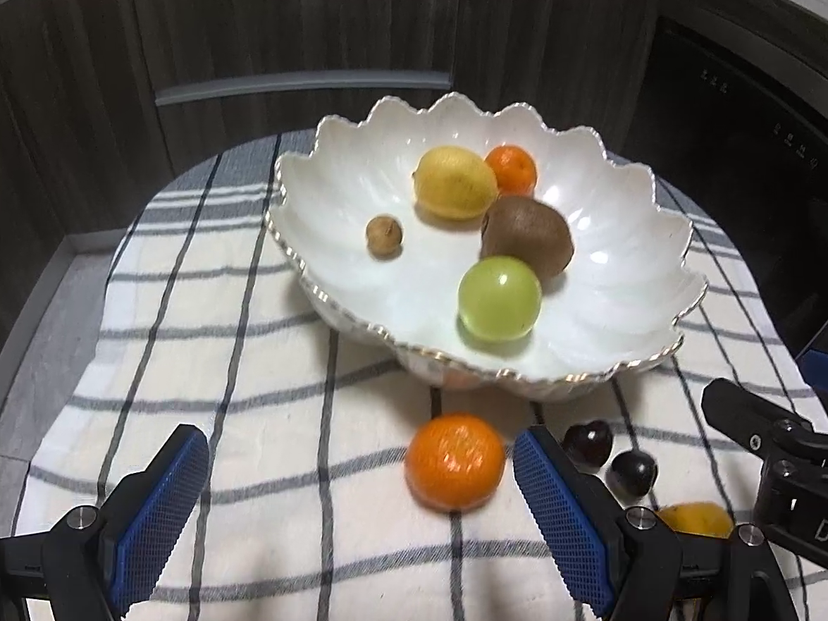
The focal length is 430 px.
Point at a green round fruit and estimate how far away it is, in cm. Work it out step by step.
Pixel: (499, 298)
Opposite edges: (499, 256), (499, 346)
Size in pixels = 346 - 256 = 90 px
Physical size ≈ 5.0 cm
Depth = focal length · physical size / size in pixels = 430 · 5.0 / 90 = 23.9 cm
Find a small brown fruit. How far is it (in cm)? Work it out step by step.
Pixel: (385, 237)
Opposite edges: (383, 215), (383, 259)
Size in pixels = 259 - 215 = 44 px
Physical size ≈ 3.0 cm
Depth = focal length · physical size / size in pixels = 430 · 3.0 / 44 = 29.3 cm
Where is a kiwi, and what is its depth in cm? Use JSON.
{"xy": [528, 237], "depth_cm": 25.2}
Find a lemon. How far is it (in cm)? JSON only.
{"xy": [453, 182], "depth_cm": 29.1}
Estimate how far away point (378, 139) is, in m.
0.334
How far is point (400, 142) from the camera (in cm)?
34.3
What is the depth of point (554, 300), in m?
0.275
